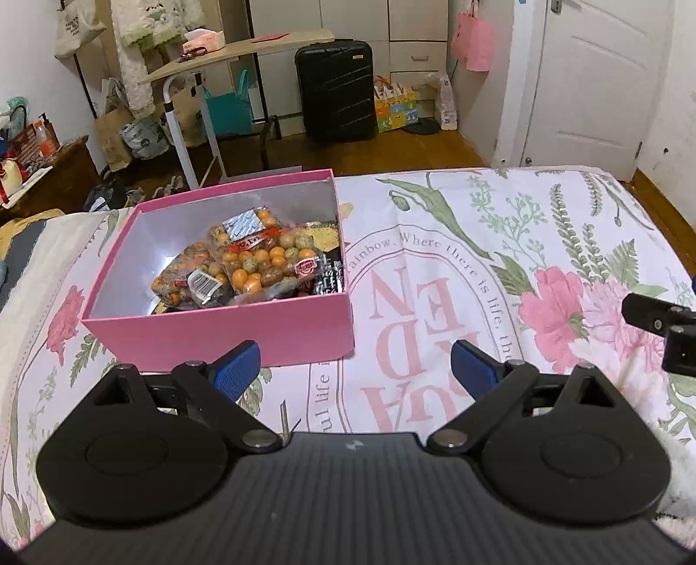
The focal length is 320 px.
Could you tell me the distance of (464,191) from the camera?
513 mm

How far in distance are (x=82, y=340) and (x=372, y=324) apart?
1.435 ft

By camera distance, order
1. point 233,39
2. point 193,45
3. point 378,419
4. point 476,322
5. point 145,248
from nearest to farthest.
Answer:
1. point 378,419
2. point 476,322
3. point 145,248
4. point 193,45
5. point 233,39

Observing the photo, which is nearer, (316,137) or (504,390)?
(504,390)

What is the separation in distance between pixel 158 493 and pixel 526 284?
41.8 cm

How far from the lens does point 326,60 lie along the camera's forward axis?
1245mm

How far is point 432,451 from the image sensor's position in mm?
57

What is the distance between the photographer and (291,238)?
0.338m

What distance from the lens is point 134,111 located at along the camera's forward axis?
3.287 feet

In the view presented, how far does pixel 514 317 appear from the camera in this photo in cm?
33.8

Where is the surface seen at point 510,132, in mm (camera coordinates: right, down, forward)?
(699, -596, 1216)

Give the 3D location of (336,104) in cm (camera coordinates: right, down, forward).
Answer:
(-7.4, -79.1, 142.4)

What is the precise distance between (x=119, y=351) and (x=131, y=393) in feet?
0.976

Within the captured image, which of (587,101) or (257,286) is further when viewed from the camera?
(587,101)

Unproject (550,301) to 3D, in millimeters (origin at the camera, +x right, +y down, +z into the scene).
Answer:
(247, 41, 350)

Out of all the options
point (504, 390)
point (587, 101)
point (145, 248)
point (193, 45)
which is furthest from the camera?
point (587, 101)

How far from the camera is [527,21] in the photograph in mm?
841

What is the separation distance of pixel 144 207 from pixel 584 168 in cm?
86.0

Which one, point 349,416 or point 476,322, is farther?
point 476,322

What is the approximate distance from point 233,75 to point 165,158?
56.9cm

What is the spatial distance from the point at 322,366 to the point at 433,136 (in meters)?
1.600

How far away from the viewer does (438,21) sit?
4.363ft

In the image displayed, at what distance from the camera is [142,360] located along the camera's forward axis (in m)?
0.299
